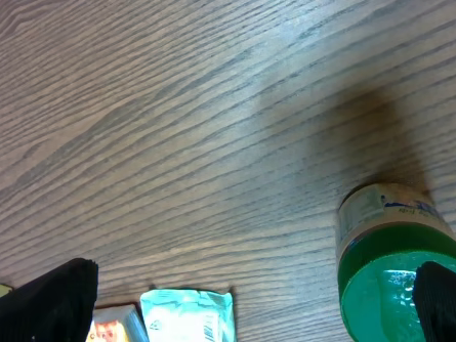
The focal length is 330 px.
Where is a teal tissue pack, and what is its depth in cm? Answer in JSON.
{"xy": [187, 316], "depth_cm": 26.6}
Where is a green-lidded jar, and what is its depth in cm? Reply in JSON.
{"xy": [399, 271], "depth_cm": 13.4}
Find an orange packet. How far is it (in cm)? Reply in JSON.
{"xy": [112, 326], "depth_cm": 27.2}
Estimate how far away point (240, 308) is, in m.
0.27
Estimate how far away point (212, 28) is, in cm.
21.2
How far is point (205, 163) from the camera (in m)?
0.24
